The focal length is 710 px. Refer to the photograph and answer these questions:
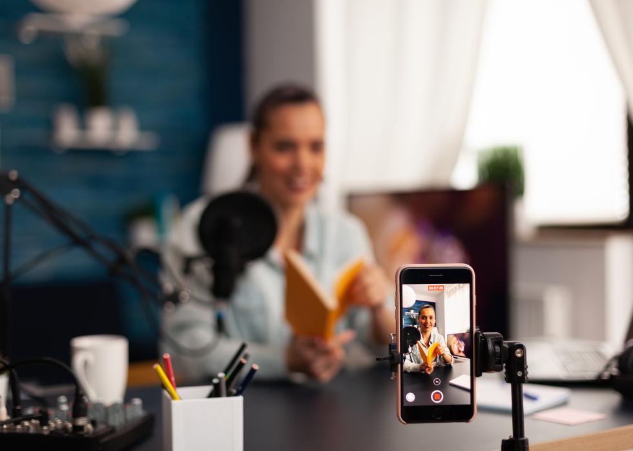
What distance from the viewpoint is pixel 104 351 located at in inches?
45.1

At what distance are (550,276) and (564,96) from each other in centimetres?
61

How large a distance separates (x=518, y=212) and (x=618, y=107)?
46 cm

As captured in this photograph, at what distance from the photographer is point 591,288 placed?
7.11ft

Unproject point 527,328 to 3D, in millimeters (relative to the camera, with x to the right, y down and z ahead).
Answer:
(678, 330, 2275)

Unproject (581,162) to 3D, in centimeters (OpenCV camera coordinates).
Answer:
(89, -21, 237)

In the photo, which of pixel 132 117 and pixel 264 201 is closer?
pixel 264 201

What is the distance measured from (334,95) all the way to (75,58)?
1384mm

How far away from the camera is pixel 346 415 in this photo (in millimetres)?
1050

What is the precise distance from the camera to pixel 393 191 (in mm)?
1680

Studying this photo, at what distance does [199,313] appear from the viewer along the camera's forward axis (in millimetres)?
1475

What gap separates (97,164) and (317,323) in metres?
2.48

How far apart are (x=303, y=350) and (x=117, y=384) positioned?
33cm

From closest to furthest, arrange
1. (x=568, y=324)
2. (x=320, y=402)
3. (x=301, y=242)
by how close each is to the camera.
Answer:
(x=320, y=402)
(x=301, y=242)
(x=568, y=324)

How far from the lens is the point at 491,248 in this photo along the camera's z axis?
1472mm

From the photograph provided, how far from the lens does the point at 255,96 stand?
141 inches

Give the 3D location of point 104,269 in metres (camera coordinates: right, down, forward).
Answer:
(-1.01, 0.21, 3.39)

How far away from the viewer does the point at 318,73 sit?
2.96 metres

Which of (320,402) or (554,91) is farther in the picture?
(554,91)

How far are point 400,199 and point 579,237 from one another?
0.87m

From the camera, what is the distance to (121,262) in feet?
3.51

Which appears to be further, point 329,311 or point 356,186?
point 356,186

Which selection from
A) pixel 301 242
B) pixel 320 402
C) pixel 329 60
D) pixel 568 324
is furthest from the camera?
pixel 329 60
